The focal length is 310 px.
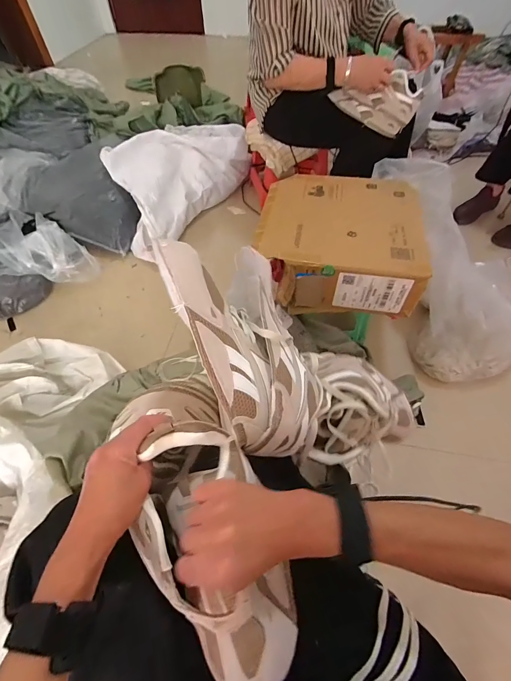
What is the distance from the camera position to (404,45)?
99.6cm

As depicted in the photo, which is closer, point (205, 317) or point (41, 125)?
point (205, 317)

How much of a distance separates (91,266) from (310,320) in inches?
31.53

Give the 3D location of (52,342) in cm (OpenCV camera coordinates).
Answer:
(-57.6, 0.5, 89.0)

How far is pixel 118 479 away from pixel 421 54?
4.571ft

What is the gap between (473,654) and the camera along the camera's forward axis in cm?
61.4

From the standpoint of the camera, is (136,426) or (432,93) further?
(432,93)

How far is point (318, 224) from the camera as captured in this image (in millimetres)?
751

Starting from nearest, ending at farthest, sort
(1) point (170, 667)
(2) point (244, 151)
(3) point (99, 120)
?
(1) point (170, 667) → (2) point (244, 151) → (3) point (99, 120)

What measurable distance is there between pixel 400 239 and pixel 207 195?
0.893 metres

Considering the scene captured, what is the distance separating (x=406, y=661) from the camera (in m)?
0.306

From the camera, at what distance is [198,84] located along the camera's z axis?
5.763 feet

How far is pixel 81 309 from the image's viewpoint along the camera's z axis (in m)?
1.078

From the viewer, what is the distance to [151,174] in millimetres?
1238

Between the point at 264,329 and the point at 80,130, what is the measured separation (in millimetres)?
1791

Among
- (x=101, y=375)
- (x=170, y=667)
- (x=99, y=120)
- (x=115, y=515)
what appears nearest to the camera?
(x=115, y=515)

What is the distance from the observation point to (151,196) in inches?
46.06

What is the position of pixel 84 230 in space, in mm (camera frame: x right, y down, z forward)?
(-635, -408, 1167)

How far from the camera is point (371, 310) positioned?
742mm

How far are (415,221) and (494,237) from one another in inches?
31.95

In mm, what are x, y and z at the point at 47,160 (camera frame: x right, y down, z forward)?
(-882, -762, 1330)

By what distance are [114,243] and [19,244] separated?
293 millimetres

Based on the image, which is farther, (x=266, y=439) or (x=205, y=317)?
(x=266, y=439)
